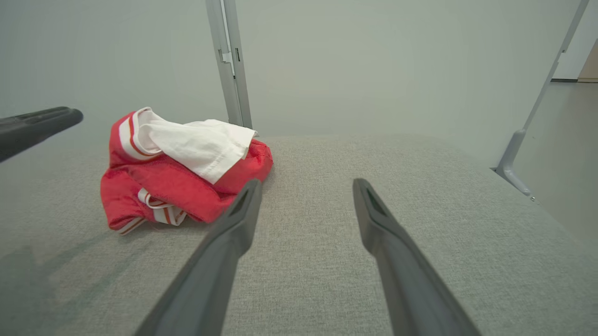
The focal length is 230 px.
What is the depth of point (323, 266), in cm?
21.2
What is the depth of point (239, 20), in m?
0.622
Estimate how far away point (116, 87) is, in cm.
69.2
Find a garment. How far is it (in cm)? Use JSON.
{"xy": [183, 166], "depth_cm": 23.6}
